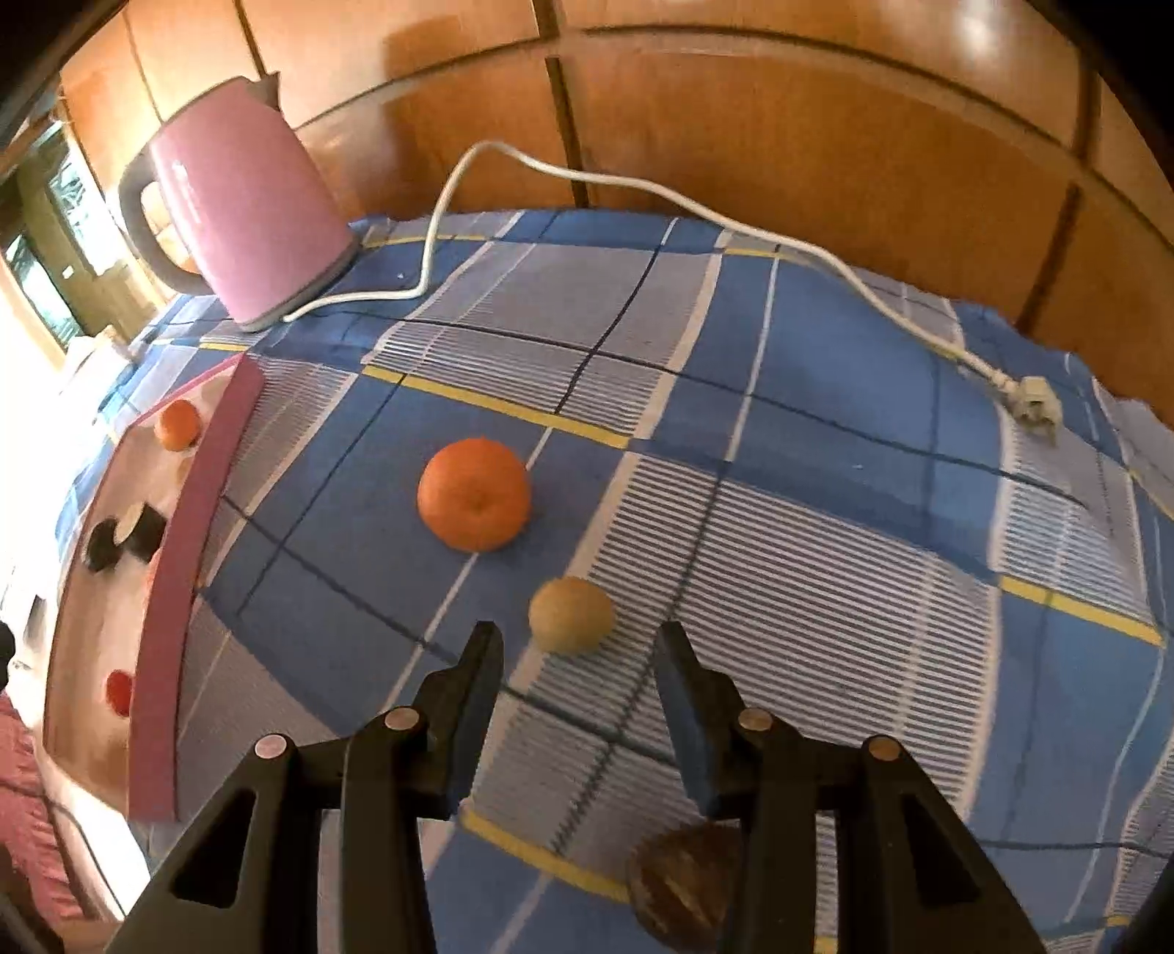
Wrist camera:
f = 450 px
How wide is the tan round fruit at column 571, row 615, for grasping purposes? Reply in plain English.
Answer:
Edge to edge, the tan round fruit at column 571, row 615 spans 2.8 centimeters.
From this vantage point, how far off is the dark brown fruit at column 686, row 881? Reply in plain English.
Answer:
In this image, the depth of the dark brown fruit at column 686, row 881 is roughly 8.7 centimeters.
From the camera, how far is the tan round fruit at column 571, row 615? Reply in plain English.
Answer:
Looking through the camera, the tan round fruit at column 571, row 615 is about 13.5 centimeters away.
In this picture, how far from the camera is the blue checked cloth at column 807, row 551? Reply in plain English.
Answer:
The blue checked cloth at column 807, row 551 appears at a camera distance of 15.3 centimeters.
